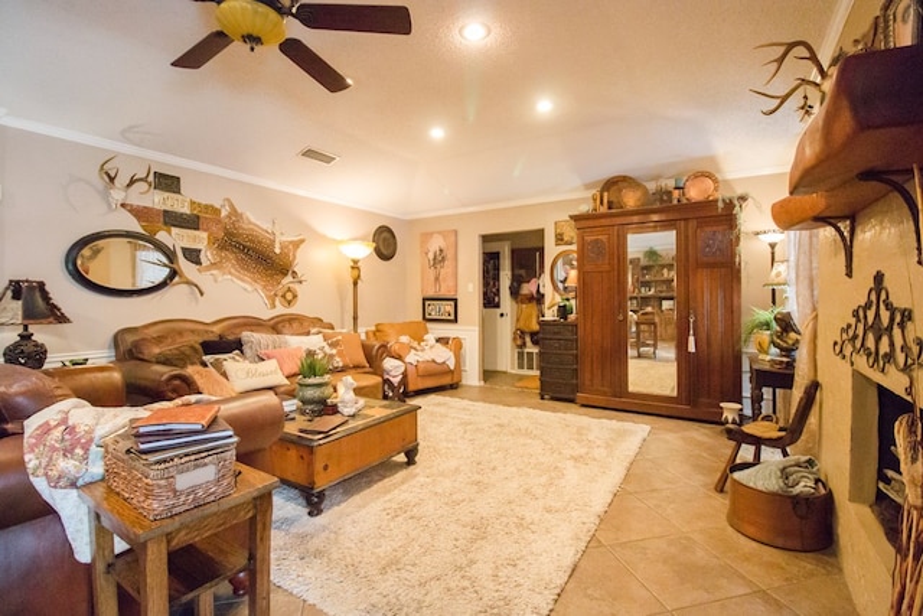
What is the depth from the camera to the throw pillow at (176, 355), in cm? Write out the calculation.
Opposite edges: (155, 361), (203, 353)
Real size parallel to the image plane ≈ 39.6 cm
Size in the image = √((203 − 155)² + (361 − 353)²) = 49 px
Focal length ≈ 400 px
Distance = focal length × real size ÷ size in the image = 400 × 39.6 ÷ 49 = 323.3 cm
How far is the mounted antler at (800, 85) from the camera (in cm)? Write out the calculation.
Opposite edges: (749, 90), (826, 90)
Real size parallel to the image plane ≈ 27.5 cm
Size in the image = 826 − 749 = 77 px
Distance = focal length × real size ÷ size in the image = 400 × 27.5 ÷ 77 = 142.9 cm
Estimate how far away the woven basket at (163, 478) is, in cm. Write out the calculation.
Opposite edges: (103, 478), (237, 479)
Real size parallel to the image plane ≈ 35.8 cm
Size in the image = √((237 − 103)² + (479 − 478)²) = 134 px
Distance = focal length × real size ÷ size in the image = 400 × 35.8 ÷ 134 = 106.9 cm
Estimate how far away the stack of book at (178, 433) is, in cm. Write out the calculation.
Opposite edges: (131, 452), (233, 429)
Real size parallel to the image plane ≈ 29.0 cm
Size in the image = √((233 − 131)² + (452 − 429)²) = 105 px
Distance = focal length × real size ÷ size in the image = 400 × 29.0 ÷ 105 = 110.5 cm
